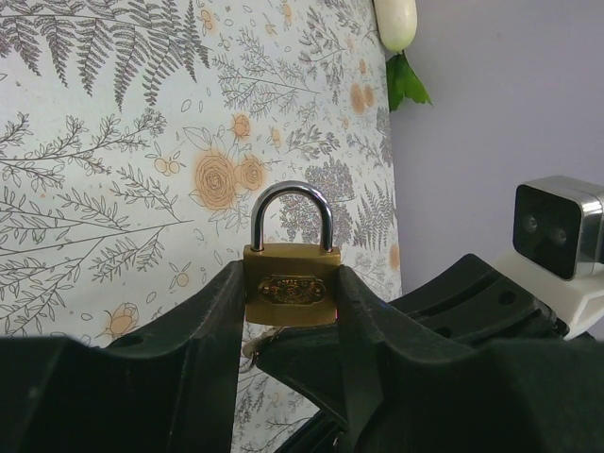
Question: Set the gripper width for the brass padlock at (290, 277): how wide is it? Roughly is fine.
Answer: 35 mm.

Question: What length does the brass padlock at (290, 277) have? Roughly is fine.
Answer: 54 mm.

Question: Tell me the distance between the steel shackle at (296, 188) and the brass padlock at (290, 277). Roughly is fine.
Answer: 33 mm.

